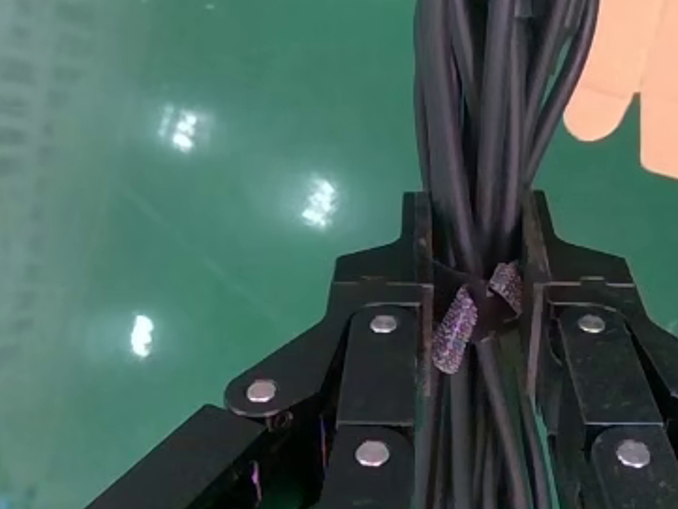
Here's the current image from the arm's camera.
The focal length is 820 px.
[INFO] estimated depth of pixel x=483, y=363: 15.5 cm
[INFO] farther of pixel x=237, y=166 and pixel x=461, y=417: pixel x=237, y=166
[INFO] depth to pixel x=346, y=100: 78.9 cm
[INFO] pixel x=245, y=417 observed depth: 10.6 cm
[INFO] pixel x=594, y=186 observed depth: 56.9 cm
[INFO] pixel x=138, y=104 camera depth: 115.3 cm
